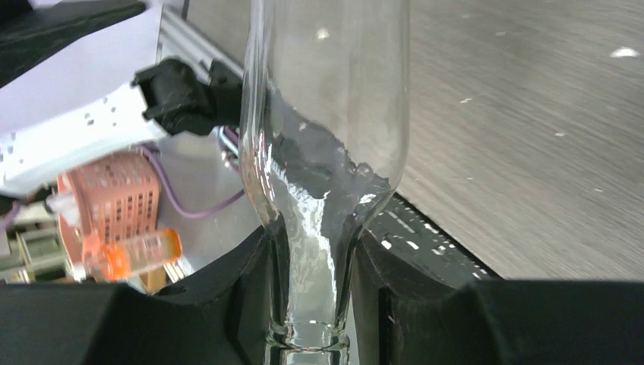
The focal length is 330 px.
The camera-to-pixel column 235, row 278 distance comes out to 8 centimetres.
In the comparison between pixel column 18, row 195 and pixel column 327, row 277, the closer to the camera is pixel column 327, row 277.
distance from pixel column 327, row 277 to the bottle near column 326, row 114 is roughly 5 centimetres
